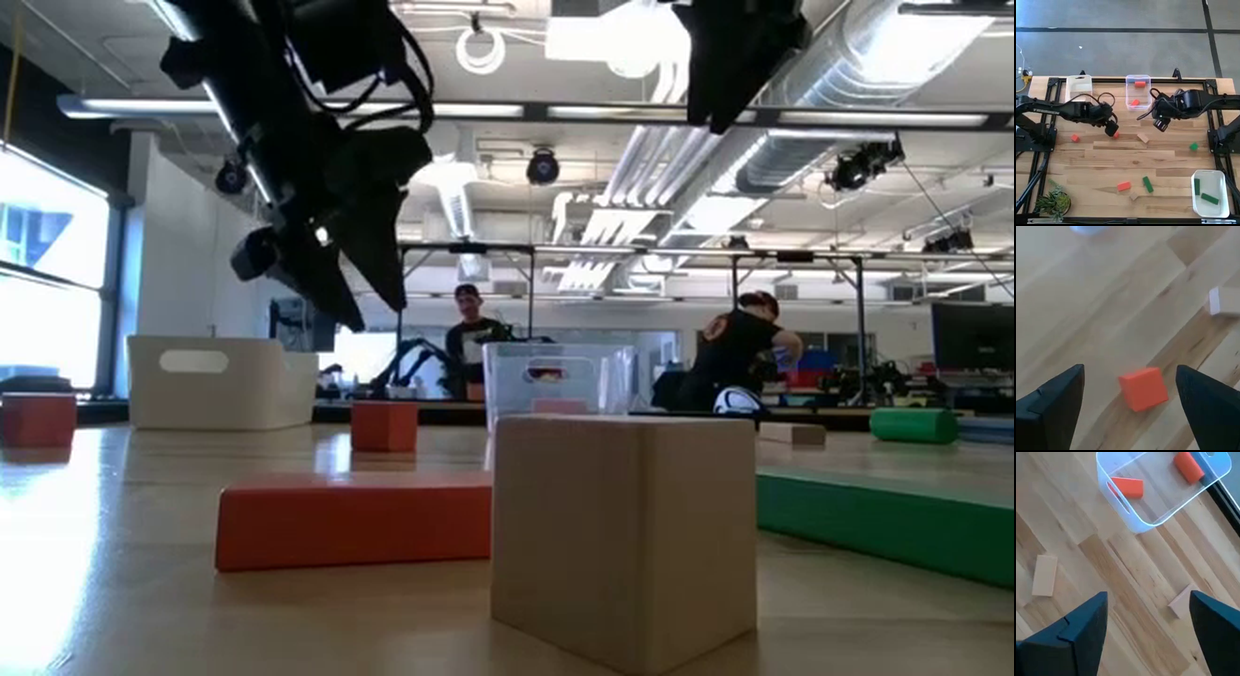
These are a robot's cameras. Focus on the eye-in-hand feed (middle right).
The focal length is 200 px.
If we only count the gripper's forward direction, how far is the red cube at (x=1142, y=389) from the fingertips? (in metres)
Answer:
0.048 metres
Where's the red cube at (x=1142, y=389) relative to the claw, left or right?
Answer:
Right
